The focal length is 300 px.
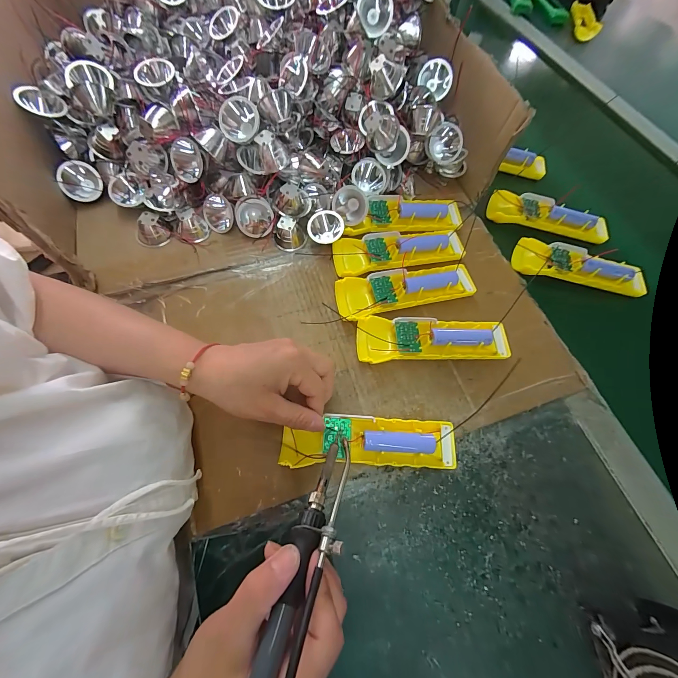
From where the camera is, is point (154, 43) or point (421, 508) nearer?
point (421, 508)

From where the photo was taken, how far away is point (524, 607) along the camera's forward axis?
0.798 feet

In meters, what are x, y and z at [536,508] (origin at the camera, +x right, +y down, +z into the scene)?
(0.178, 0.153, 0.273)

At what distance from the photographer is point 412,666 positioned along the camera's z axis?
0.230 meters

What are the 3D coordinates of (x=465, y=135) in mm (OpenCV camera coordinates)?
(159, -255, 379)

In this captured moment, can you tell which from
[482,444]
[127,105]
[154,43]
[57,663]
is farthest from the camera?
[154,43]

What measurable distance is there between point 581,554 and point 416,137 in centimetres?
45.5

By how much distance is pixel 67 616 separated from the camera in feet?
0.465

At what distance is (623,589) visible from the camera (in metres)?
0.246

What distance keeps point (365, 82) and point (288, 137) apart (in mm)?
119

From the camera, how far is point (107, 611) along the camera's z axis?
0.153m

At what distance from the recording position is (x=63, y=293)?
242mm

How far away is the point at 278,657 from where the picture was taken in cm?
16.1

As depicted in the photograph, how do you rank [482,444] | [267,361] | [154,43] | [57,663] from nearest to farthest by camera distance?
[57,663] < [267,361] < [482,444] < [154,43]

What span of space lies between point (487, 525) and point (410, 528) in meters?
0.068

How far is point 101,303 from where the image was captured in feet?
0.816

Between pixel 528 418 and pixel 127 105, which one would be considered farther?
pixel 127 105

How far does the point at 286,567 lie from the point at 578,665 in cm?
24.3

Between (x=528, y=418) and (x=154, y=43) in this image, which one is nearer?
(x=528, y=418)

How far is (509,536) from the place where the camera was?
265 mm

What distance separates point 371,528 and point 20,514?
0.778 ft

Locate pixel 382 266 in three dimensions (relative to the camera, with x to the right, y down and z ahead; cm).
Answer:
(5.1, -8.4, 35.3)

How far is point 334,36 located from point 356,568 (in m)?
0.559
